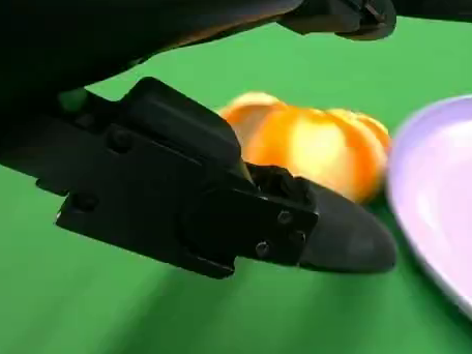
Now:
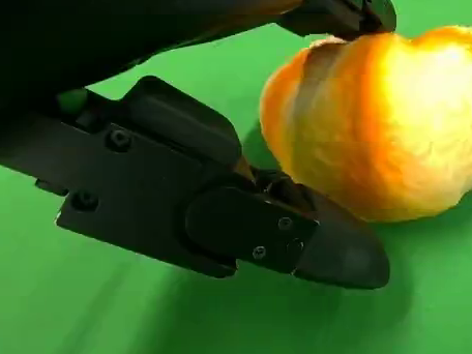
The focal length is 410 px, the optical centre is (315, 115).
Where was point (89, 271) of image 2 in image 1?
[41, 233]
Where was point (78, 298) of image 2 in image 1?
[32, 251]
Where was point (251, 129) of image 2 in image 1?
hidden
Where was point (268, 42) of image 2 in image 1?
[212, 81]
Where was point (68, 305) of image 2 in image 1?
[24, 255]
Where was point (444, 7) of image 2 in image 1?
[350, 90]
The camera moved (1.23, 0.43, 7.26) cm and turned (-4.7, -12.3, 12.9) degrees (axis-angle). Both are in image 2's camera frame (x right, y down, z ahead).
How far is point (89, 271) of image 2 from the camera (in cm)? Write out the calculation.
Same point in image 1: (41, 233)
Lens distortion: small
Without the rotation = (41, 233) rotated by (4.7, 12.3, -12.9) degrees = (182, 229)
Shift in x = 182 - 89 = 93 px
Pixels from centre = 182 - 315 = -133 px
Depth = (focal length · move right - pixels from centre · move ahead) / shift = (410 · 1.23 - (-133) · 7.26) / 93 = (504.3 - (-965.58)) / 93 = 1469.88 / 93 = 15.8 cm
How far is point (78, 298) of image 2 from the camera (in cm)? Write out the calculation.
Same point in image 1: (32, 251)
Lens distortion: small
Without the rotation = (32, 251) rotated by (4.7, 12.3, -12.9) degrees = (179, 246)
Shift in x = 179 - 78 = 101 px
Pixels from centre = 179 - 315 = -136 px
Depth = (focal length · move right - pixels from centre · move ahead) / shift = (410 · 1.23 - (-136) · 7.26) / 101 = (504.3 - (-987.36)) / 101 = 1491.66 / 101 = 14.8 cm
